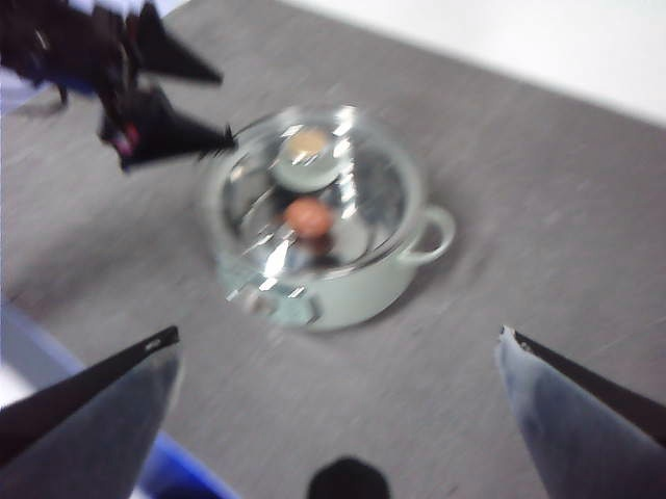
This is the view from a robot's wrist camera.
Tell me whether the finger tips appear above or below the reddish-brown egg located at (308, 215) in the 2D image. The finger tips appear below the reddish-brown egg located at (308, 215) in the 2D image.
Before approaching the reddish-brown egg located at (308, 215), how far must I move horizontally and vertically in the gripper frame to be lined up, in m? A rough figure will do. Shift 0.04 meters to the left and 0.08 meters down.
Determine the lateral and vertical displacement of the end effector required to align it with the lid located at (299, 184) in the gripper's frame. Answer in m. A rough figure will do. Aligning the claw with the lid located at (299, 184) in the gripper's own frame takes 0.04 meters to the left and 0.04 meters down.
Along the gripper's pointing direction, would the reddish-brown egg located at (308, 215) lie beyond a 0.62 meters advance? No
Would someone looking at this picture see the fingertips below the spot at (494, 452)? No.
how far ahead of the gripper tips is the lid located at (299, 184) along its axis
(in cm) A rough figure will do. 34 centimeters forward.
